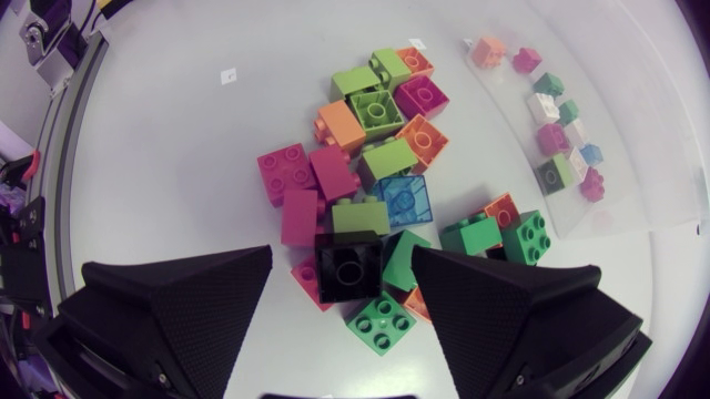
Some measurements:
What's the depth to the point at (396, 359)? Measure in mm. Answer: ~142 mm
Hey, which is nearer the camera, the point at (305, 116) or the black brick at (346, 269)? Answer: the black brick at (346, 269)
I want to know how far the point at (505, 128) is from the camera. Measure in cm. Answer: ~21.3 cm
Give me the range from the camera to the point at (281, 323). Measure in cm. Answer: ~14.4 cm
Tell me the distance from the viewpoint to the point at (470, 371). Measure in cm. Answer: ~5.1 cm
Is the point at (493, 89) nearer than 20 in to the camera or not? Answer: yep
